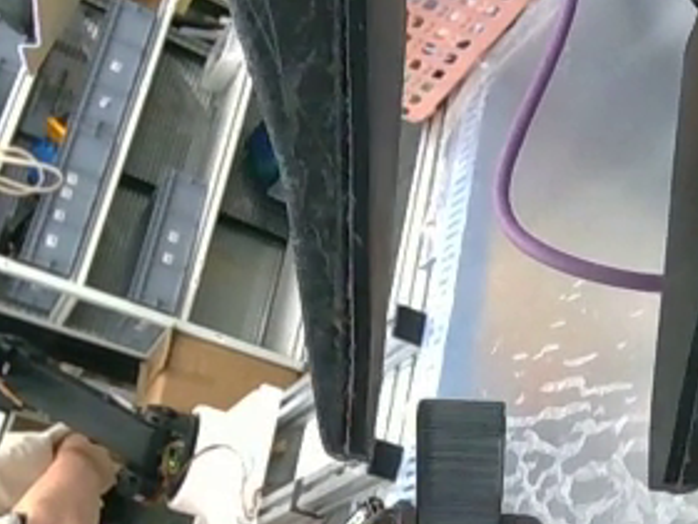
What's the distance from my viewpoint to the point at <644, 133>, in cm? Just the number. 59.9
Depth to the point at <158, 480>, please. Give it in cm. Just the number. 96.4
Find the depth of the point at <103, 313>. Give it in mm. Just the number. 4026
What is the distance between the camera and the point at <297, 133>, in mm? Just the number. 111
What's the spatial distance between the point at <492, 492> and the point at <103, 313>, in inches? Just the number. 157.9
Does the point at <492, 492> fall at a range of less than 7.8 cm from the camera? No
